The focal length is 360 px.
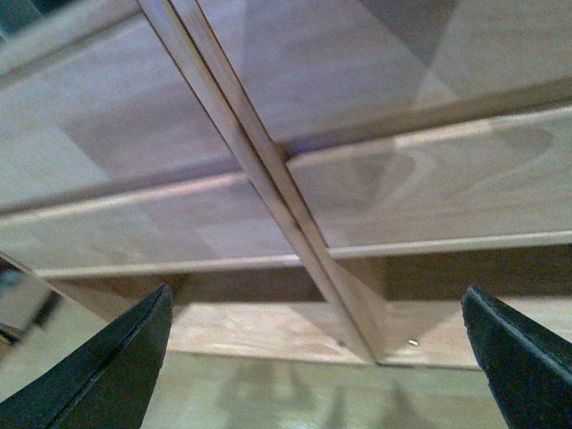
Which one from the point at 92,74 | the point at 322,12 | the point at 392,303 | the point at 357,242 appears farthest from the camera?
the point at 392,303

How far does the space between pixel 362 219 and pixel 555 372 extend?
329 millimetres

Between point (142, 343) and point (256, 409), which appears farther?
point (256, 409)

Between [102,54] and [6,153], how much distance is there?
227 mm

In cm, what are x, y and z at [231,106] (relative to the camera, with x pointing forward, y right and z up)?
(32.2, -4.9, 10.1)

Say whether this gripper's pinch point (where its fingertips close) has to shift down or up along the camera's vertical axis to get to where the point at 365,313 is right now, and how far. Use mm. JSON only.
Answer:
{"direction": "down", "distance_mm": 138}

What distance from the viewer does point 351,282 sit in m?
0.542

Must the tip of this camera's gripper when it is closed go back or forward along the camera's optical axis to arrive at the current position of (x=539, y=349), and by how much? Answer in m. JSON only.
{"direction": "back", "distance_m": 0.027}

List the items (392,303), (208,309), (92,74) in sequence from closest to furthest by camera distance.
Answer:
(92,74), (392,303), (208,309)

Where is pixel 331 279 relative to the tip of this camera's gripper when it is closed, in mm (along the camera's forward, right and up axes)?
(396, 55, -62)

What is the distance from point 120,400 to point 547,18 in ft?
0.970

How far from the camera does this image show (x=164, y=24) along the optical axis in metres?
0.271

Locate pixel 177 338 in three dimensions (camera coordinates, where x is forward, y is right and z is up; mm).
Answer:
(919, -282, -311)

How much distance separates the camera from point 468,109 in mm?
280

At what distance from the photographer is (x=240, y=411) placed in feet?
2.455

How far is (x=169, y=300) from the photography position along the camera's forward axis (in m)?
0.100

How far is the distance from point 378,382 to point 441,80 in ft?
1.939

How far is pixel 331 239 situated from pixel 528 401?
360 mm

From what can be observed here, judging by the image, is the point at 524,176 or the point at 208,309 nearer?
the point at 524,176

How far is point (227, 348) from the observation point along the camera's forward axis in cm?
84.1

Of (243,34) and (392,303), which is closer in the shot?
(243,34)

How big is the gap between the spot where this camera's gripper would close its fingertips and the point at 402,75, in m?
0.224

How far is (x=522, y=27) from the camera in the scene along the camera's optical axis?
0.743 ft

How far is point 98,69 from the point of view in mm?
315

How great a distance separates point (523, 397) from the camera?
0.078 m

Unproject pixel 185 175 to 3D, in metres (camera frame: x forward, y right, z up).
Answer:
(0.409, -0.116, 0.049)

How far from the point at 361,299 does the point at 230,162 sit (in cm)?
33.8
